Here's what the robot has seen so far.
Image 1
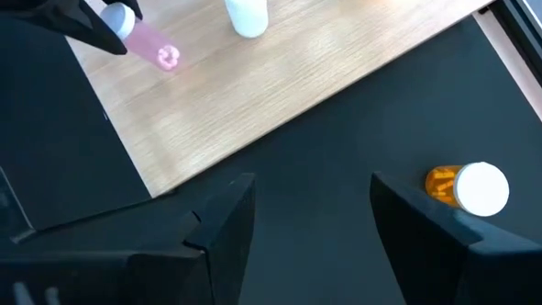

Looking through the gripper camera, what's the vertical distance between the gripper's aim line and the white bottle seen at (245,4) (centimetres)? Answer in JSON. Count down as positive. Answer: {"down_cm": -7.3}
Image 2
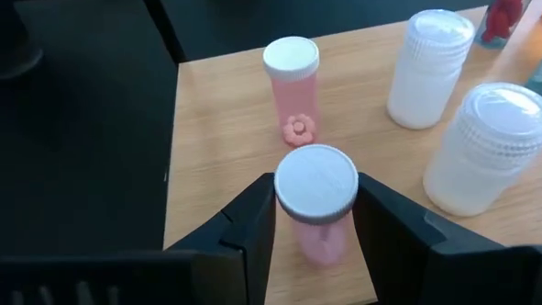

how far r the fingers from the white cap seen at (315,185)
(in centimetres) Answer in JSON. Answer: {"result_cm": 1.9}
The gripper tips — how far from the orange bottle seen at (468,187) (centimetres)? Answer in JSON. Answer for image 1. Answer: {"result_cm": 20.0}
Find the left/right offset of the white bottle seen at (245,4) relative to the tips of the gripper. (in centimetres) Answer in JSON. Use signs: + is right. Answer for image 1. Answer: {"right_cm": -4.5}
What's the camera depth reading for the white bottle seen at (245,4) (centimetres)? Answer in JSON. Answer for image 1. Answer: {"result_cm": 22.3}
